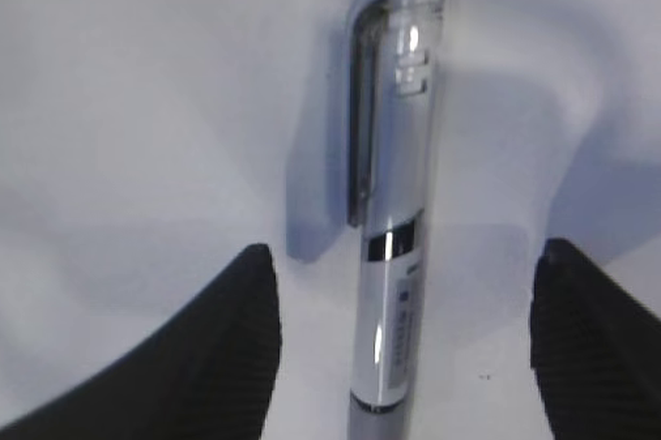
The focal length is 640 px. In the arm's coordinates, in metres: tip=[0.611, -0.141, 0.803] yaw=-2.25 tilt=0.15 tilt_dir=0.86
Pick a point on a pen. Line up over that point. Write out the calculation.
Pen: pixel (397, 230)
Going straight down, the gripper lands at: (399, 259)
Gap right in the picture ~ 0.000 m
Gap up in the picture ~ 0.008 m
Picture right, in the arm's axes = (cos(yaw), sin(yaw)) = (cos(-2.25), sin(-2.25)) = (-0.628, -0.778)
Picture up, in the arm's axes = (-sin(yaw), cos(yaw)) = (0.778, -0.628)
Move = gap right * picture right + gap up * picture up = 0.000 * (-0.628, -0.778) + 0.008 * (0.778, -0.628) = (0.006, -0.005) m
Target = tip + move = (0.611, -0.141) + (0.006, -0.005) = (0.617, -0.146) m
Distance to move = sqrt(0.006**2 + (-0.005)**2) = 0.008 m
Already lined up (within 0.02 m)? 0.008 < 0.02, so yes
